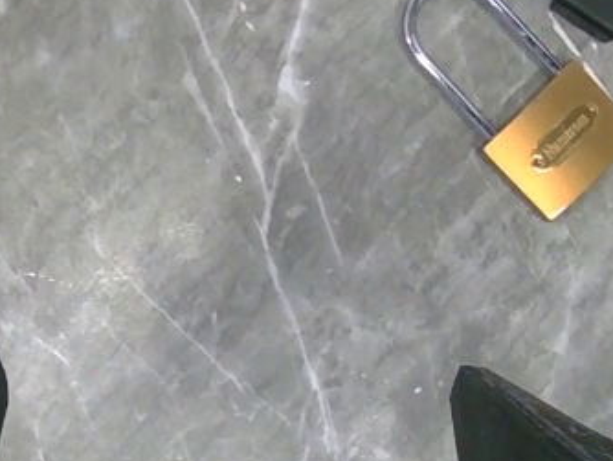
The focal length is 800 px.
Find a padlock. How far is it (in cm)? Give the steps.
Location: (571, 133)
Edges: (467, 121), (545, 48)
Apparent size = sqrt((545 - 467)^2 + (121 - 48)^2) = 107 px
Actual size ≈ 4.8 cm
Distance = focal length * actual size / apparent size = 800 * 4.8 / 107 = 35.9 cm
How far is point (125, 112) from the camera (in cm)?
35.2
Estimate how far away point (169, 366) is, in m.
0.36
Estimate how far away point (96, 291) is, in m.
0.36
